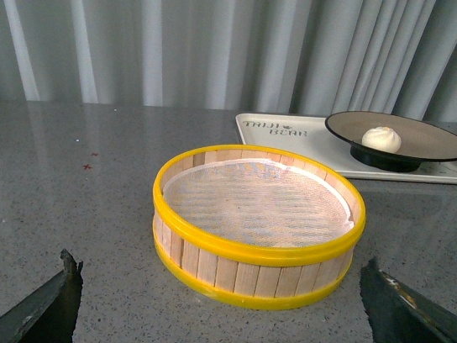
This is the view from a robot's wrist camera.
To center on the round yellow-rimmed wooden steamer basket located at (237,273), the arm must translate right.
Ignoring sideways offset, the round yellow-rimmed wooden steamer basket is ahead of the fingertips along the approach axis by 5 inches.
